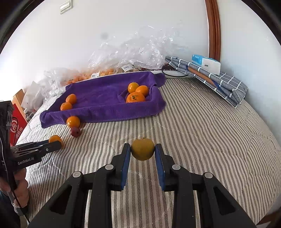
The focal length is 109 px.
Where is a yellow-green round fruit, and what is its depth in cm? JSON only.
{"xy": [142, 149], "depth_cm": 11.2}
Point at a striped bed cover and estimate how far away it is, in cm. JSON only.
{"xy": [202, 140], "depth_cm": 17.0}
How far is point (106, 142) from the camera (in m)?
0.187
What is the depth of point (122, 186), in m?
0.065
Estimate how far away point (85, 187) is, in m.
0.062
